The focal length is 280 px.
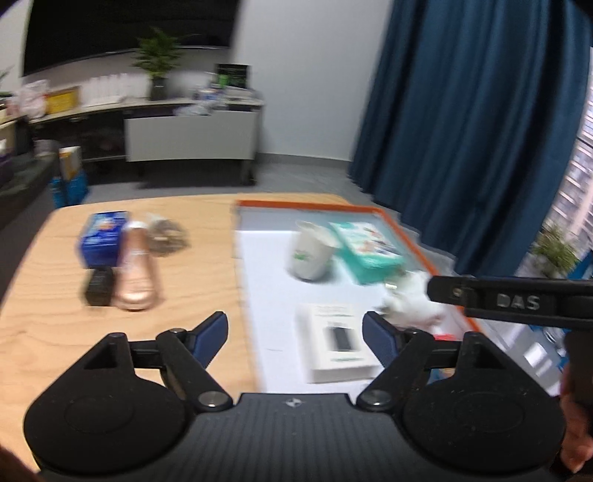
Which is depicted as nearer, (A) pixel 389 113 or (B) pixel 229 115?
(B) pixel 229 115

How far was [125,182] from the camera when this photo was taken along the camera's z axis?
122.4cm

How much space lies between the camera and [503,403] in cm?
4.5

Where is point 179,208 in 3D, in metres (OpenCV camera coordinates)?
(-0.184, -0.072, 0.409)

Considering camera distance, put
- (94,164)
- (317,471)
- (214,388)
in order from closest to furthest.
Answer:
1. (317,471)
2. (214,388)
3. (94,164)

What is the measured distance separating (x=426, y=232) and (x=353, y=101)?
0.989 meters

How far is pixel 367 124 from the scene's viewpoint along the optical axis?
1.504 meters

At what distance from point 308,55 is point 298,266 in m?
1.543

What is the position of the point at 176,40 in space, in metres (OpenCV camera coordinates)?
(-0.579, -1.037, 0.944)

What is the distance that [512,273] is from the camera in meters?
0.746

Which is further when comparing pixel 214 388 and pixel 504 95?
pixel 504 95

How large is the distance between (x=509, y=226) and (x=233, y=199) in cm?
93.3

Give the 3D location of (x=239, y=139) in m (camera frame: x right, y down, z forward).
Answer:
(-0.251, -0.511, 1.154)

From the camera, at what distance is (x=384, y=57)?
1243mm

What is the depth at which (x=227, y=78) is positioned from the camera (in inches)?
48.93

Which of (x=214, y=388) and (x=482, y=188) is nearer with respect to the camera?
(x=214, y=388)

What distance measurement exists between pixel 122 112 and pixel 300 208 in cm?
118.8

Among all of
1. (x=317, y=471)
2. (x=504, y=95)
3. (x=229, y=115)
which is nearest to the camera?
(x=317, y=471)

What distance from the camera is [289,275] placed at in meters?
0.323

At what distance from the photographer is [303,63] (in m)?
1.339

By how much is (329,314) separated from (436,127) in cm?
119.1

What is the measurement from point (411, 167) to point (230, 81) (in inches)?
42.30

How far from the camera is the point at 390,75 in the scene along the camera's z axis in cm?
123.8
